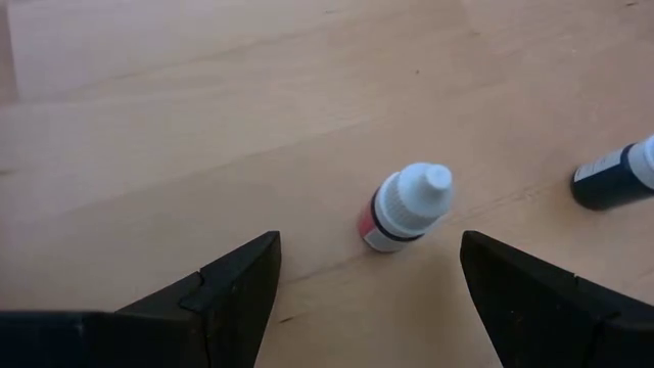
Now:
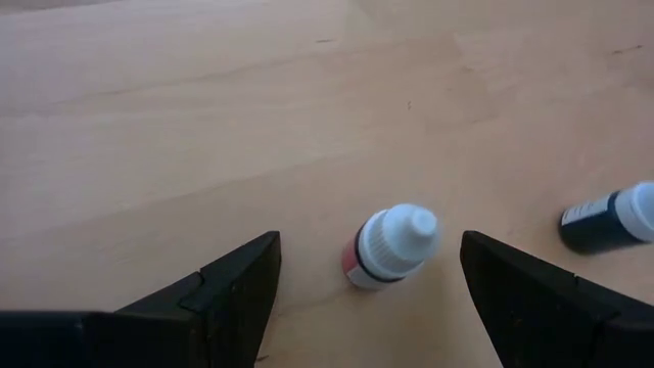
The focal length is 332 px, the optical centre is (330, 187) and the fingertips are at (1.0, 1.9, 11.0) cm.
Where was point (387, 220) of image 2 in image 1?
[402, 180]
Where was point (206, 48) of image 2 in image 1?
[210, 28]
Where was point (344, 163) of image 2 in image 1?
[353, 133]
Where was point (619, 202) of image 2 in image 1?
[632, 155]
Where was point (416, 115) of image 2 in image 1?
[424, 82]
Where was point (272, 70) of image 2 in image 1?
[276, 45]
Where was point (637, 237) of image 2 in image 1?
[651, 188]
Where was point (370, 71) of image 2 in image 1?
[376, 41]
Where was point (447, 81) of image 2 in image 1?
[454, 46]
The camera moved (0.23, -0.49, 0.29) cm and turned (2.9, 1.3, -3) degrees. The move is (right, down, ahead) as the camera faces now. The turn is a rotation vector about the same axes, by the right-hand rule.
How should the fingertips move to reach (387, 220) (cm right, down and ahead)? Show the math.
Match in image 1: (402, 180)
Lens distortion: small
Without the rotation = (402, 180) rotated by (-2.9, -1.3, 3) degrees = (394, 200)
Parallax in y = 200 - 220 = -20 px
Pixels from centre = 200 - 187 = 13 px
Depth = (focal length * move down - pixels from centre * move ahead) / parallax = (332 * (-0.49) - 13 * 0.29) / (-20) = (-162.68 - 3.77) / (-20) = -166.45 / (-20) = 8.3 cm
Right of the camera = (x - centre x) * depth / focal length = (387 - 330) * 8.3 / 332 = 1.4 cm
Down from the camera = (y - centre y) * depth / focal length = (220 - 187) * 8.3 / 332 = 0.8 cm
From the fingertips = (right, down, depth) - fingertips = (1.4, 0.8, 8.3) - (1.0, 1.9, 11.0) = (0.4, -1.1, -2.7) cm
Would closing now pinch that exact spot? no
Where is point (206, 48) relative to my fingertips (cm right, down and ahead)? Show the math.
Match in image 1: (210, 28)
Lens distortion: small
Without the rotation = (210, 28) rotated by (-2.9, -1.3, 3) degrees = (212, 41)
Parallax in y = 41 - 48 = -7 px, too small to triangulate
Depth ~ 13.5 cm
Right of the camera = (x - centre x) * depth / focal length = (206 - 330) * 13.5 / 332 = -5.0 cm
Down from the camera = (y - centre y) * depth / focal length = (48 - 187) * 13.5 / 332 = -5.7 cm
From the fingertips = (right, down, depth) - fingertips = (-5.0, -5.7, 13.5) - (1.0, 1.9, 11.0) = (-6.0, -7.6, 2.5) cm
Would closing now pinch that exact spot? no
